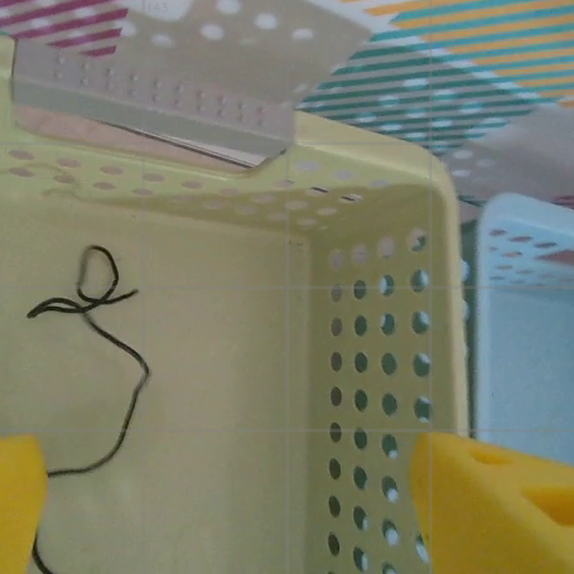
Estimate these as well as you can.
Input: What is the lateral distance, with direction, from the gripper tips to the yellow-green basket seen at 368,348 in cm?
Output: 5.8 cm right
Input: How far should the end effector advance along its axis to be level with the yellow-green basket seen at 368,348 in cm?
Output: 9.5 cm
